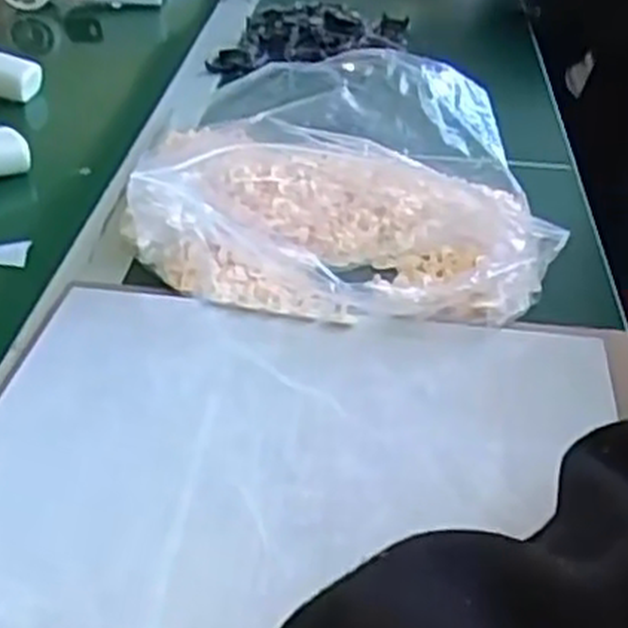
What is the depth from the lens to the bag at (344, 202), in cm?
60.6
